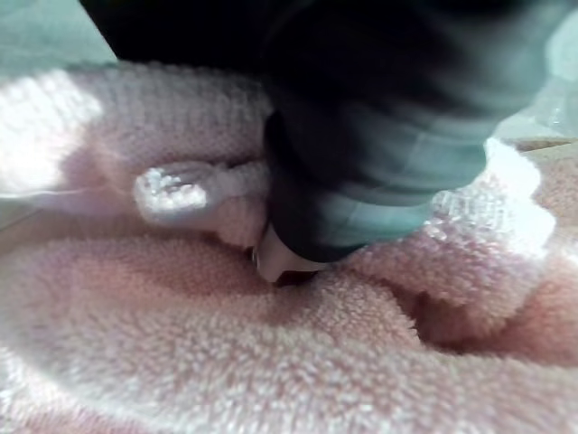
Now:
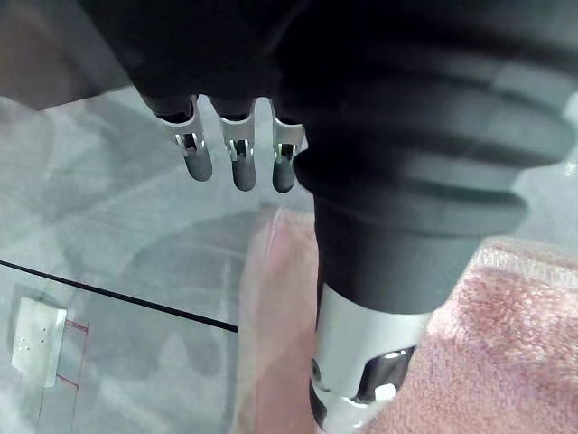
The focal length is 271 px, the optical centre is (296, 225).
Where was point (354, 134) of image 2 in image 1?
on the gripper
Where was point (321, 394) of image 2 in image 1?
moved
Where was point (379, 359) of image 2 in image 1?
moved
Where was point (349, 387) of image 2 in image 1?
moved
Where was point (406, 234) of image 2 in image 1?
moved
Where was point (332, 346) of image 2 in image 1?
moved
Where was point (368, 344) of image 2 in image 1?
moved
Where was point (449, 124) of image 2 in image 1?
moved
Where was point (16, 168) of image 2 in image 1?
out of view
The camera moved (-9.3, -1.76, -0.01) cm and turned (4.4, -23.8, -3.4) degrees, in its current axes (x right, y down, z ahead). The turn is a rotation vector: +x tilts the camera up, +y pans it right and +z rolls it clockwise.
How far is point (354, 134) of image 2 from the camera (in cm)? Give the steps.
Same point in image 1: it moves with the camera, so can't triangulate
Depth: about 5.1 cm
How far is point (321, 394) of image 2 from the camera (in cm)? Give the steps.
Same point in image 1: it moved, so can't triangulate
Depth: about 8.2 cm
